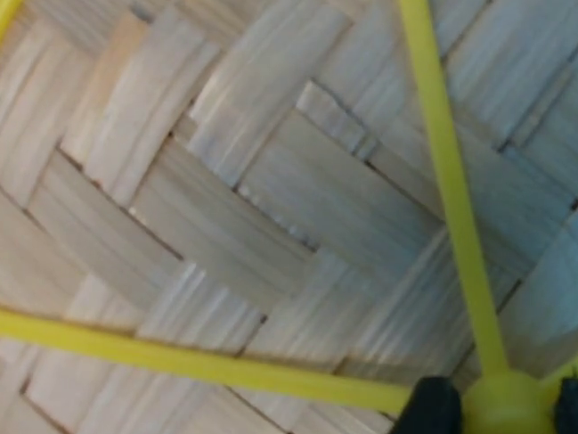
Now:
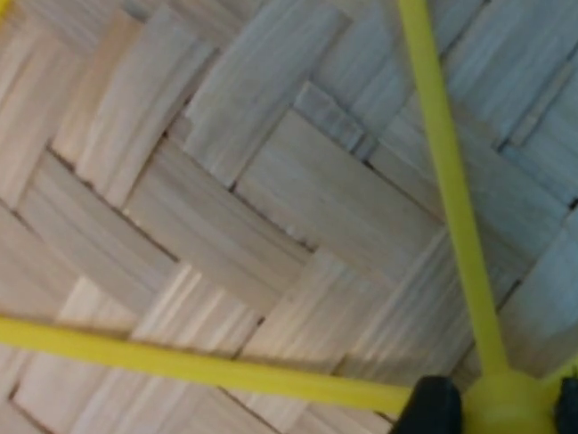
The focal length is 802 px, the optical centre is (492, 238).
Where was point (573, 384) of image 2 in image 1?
on the gripper
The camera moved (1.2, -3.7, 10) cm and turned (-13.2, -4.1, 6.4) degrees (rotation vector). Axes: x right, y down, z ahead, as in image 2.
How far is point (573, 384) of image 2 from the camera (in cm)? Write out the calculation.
Same point in image 1: it moves with the camera, so can't triangulate
Depth by eye ≈ 11.2 cm
